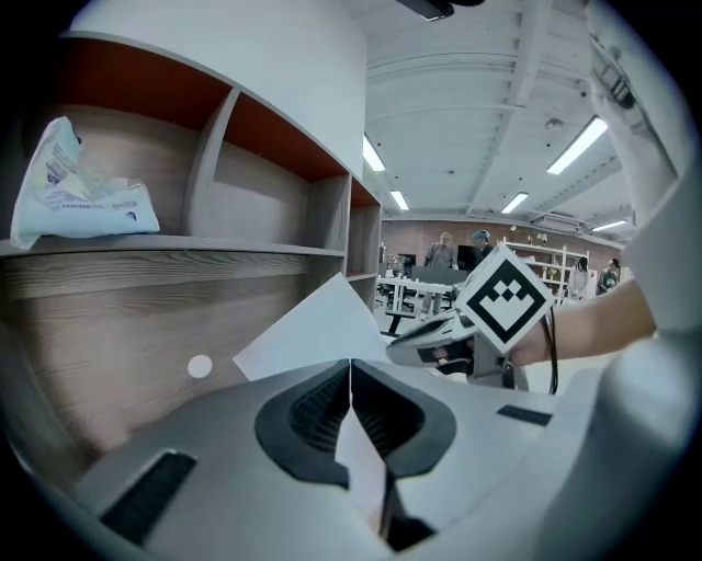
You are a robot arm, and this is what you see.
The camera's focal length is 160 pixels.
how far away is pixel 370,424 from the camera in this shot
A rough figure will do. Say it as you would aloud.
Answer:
eight centimetres
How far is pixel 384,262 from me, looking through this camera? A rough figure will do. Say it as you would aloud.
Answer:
two hundred sixty-four centimetres
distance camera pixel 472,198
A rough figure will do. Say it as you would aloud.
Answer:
three hundred twenty-two centimetres
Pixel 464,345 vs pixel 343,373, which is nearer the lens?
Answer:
pixel 343,373
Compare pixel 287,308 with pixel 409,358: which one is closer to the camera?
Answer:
pixel 409,358
